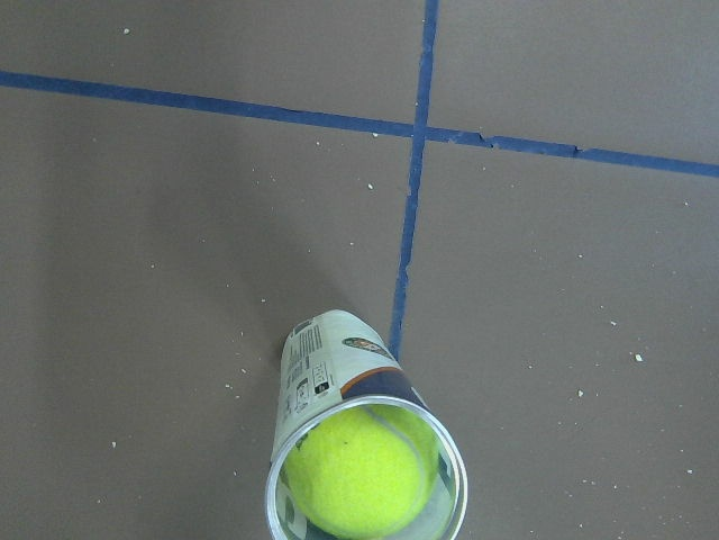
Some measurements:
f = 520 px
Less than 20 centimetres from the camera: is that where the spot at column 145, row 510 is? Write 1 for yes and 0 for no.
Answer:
0
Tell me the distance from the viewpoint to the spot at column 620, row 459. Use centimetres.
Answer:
Looks like 43.7 centimetres.
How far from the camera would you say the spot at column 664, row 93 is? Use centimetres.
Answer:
Roughly 40.8 centimetres.
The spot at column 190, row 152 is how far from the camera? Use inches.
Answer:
Its depth is about 14.5 inches.
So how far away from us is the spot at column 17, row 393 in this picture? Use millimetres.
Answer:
Approximately 370 millimetres.
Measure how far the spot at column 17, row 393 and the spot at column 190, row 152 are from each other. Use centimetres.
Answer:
About 21.1 centimetres apart.
